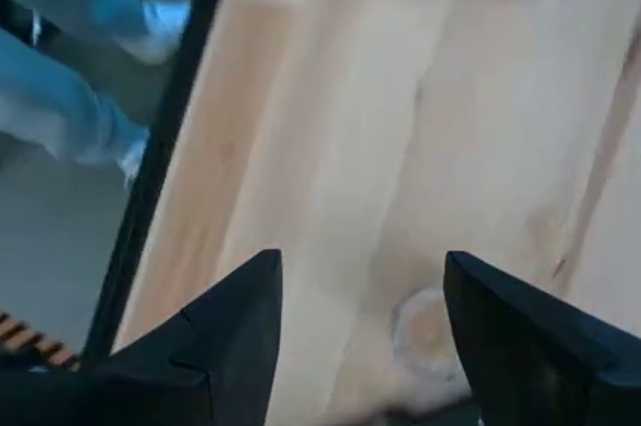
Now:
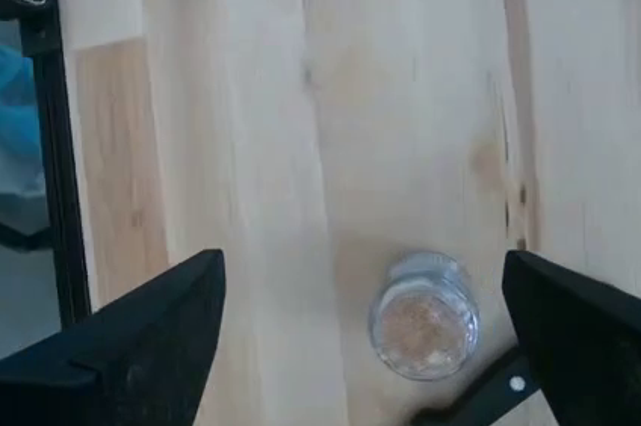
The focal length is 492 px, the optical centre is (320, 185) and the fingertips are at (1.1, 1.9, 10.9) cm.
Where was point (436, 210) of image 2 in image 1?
[482, 249]
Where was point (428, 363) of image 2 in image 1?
[431, 359]
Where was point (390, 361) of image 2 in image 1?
[399, 346]
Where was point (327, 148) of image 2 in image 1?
[411, 160]
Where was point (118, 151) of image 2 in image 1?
[235, 88]
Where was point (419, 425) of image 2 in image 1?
[391, 419]
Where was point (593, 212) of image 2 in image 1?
[614, 305]
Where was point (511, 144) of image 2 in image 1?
[567, 224]
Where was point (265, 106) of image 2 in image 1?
[373, 104]
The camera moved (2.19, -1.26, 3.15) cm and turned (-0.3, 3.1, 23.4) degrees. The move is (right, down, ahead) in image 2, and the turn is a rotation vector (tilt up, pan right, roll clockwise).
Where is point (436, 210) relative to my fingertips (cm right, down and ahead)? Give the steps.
Match in image 1: (482, 249)
Lens distortion: small
With the camera's turn undone = (482, 249) rotated by (0.3, -3.1, -23.4) degrees = (465, 182)
Shift in x = 465 - 436 = 29 px
Pixels from centre = 465 - 320 = 145 px
Depth = (focal length · move right - pixels from centre · move ahead) / shift = (492 · 2.19 - 145 · 3.15) / 29 = (1077.48 - 456.75) / 29 = 620.73 / 29 = 21.4 cm
Right of the camera = (x - centre x) · depth / focal length = (436 - 320) · 21.4 / 492 = 5.0 cm
Down from the camera = (y - centre y) · depth / focal length = (210 - 185) · 21.4 / 492 = 1.1 cm
From the fingertips = (right, down, depth) - fingertips = (5.0, 1.1, 21.4) - (1.1, 1.9, 10.9) = (3.9, -0.8, 10.5) cm
If I closed now, would that point be between the fingertips? no
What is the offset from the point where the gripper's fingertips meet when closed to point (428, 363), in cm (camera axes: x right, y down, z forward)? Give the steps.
Match in image 1: (431, 359)
Lens distortion: small
With the camera's turn undone = (431, 359) rotated by (0.3, -3.1, -23.4) degrees = (462, 302)
Shift in y = 302 - 363 = -61 px
Pixels from centre = 302 - 185 = 117 px
Depth = (focal length · move down - pixels from centre · move ahead) / shift = (492 · (-1.26) - 117 · 3.15) / (-61) = (-619.92 - 368.55) / (-61) = -988.47 / (-61) = 16.2 cm
Right of the camera = (x - centre x) · depth / focal length = (428 - 320) · 16.2 / 492 = 3.6 cm
Down from the camera = (y - centre y) · depth / focal length = (363 - 185) · 16.2 / 492 = 5.9 cm
From the fingertips = (right, down, depth) - fingertips = (3.6, 5.9, 16.2) - (1.1, 1.9, 10.9) = (2.5, 4.0, 5.3) cm
If I closed now, would that point be between the fingertips? no
